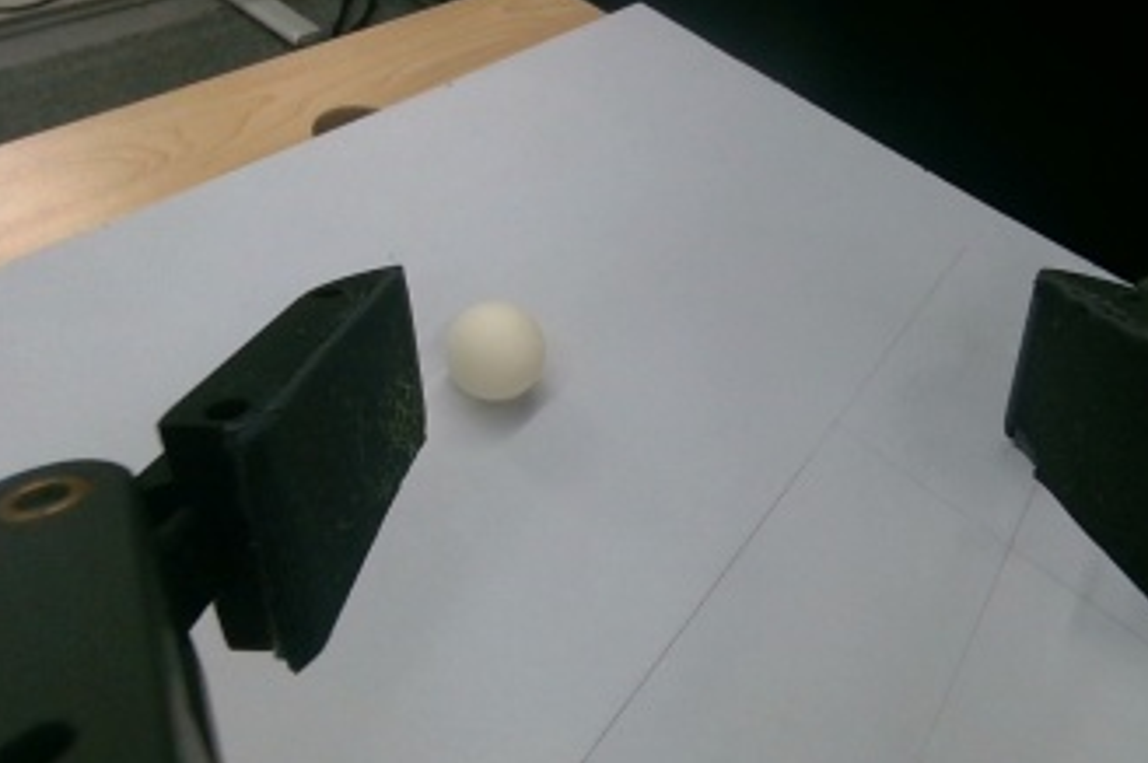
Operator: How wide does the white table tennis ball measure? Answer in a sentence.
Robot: The real width of the white table tennis ball is roughly 36mm.
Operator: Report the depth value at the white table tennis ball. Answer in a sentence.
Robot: The camera is separated from the white table tennis ball by 293mm.
